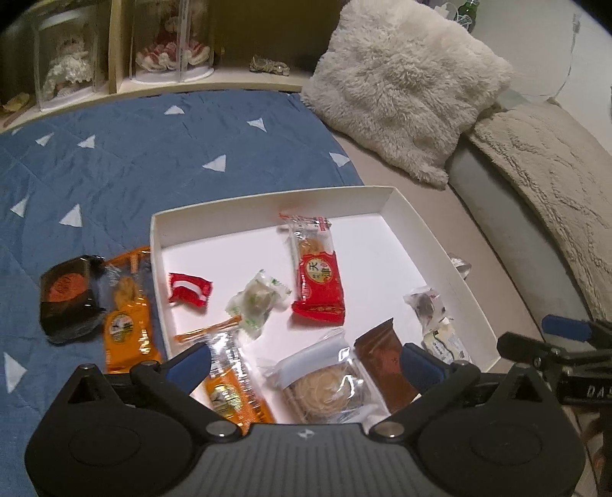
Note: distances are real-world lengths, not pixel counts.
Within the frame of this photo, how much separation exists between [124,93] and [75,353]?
49.5 centimetres

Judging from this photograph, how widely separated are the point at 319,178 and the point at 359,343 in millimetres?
257

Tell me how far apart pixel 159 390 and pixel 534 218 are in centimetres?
61.3

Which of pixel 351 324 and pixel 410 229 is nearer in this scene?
pixel 351 324

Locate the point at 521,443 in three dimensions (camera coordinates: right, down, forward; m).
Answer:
(0.050, 0.038, 0.043)

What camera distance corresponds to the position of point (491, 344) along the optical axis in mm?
279

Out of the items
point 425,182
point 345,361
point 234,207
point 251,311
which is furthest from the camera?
point 425,182

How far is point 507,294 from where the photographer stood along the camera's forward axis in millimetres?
444

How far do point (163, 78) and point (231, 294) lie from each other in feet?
1.66

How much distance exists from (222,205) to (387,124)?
0.37m

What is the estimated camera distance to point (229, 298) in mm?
279

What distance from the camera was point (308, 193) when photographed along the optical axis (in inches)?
12.90

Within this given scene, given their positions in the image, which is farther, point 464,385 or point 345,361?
point 345,361

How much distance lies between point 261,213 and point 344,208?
117 millimetres

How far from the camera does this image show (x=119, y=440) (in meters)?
0.05

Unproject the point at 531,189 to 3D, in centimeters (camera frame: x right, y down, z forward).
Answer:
(42.5, -16.8, 39.3)

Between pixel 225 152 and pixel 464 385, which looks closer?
pixel 464 385

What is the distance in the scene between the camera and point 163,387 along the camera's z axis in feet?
0.25

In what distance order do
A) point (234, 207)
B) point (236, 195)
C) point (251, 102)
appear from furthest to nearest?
point (251, 102) > point (236, 195) > point (234, 207)

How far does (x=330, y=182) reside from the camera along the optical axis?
0.41 metres

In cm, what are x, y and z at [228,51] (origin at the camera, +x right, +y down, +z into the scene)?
(-21.2, -62.4, 57.7)

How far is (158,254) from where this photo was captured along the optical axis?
0.26 m

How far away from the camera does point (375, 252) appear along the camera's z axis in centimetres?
36.6
